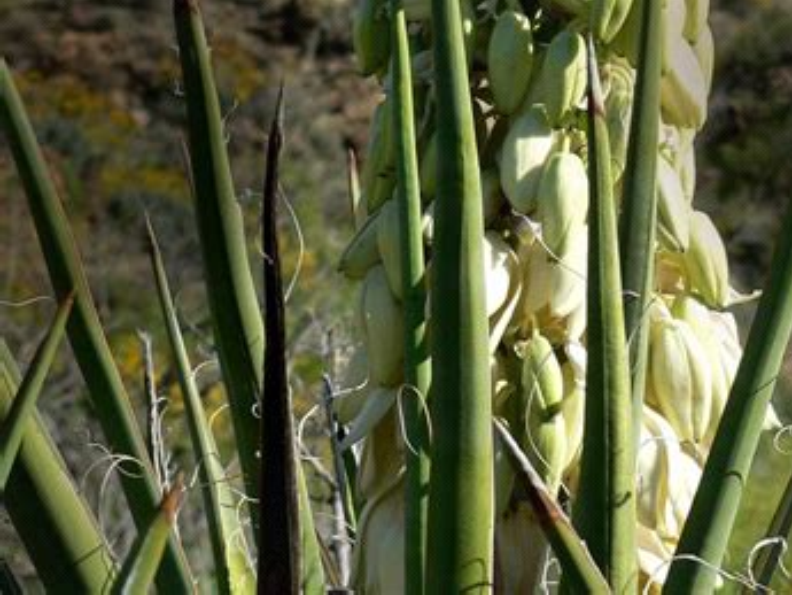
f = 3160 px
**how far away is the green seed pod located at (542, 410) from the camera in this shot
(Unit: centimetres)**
130.5

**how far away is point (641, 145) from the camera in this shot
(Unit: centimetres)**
128.9

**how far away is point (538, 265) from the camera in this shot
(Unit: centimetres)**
134.3

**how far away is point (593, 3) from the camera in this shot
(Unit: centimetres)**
130.2

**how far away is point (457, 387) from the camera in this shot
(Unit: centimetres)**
120.2

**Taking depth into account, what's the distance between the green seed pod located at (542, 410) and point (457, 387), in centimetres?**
10.8

